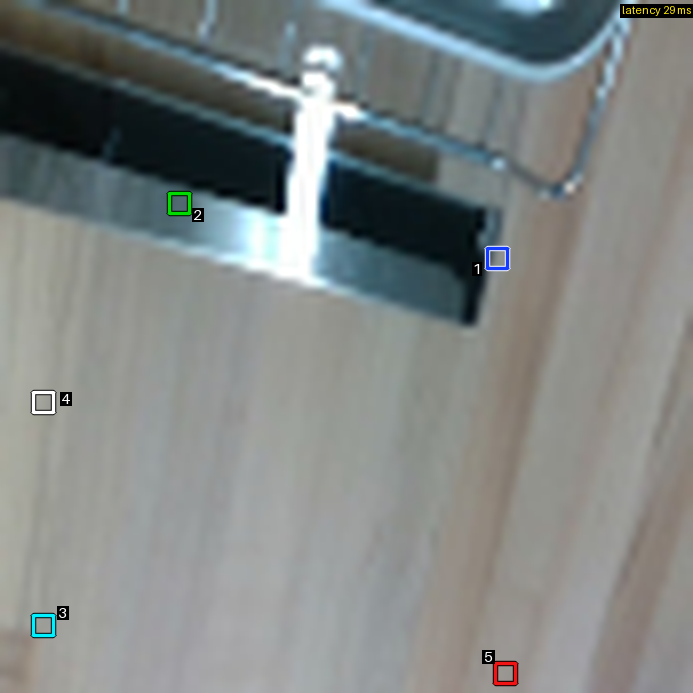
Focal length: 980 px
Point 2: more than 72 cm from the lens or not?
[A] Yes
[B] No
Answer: B
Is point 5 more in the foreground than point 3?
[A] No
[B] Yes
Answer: A
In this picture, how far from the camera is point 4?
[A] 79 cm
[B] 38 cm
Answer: B
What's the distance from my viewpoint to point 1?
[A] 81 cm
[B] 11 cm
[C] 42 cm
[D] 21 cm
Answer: C
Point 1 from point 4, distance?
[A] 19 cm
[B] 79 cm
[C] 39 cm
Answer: A
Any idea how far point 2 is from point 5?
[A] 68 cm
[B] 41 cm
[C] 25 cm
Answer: C
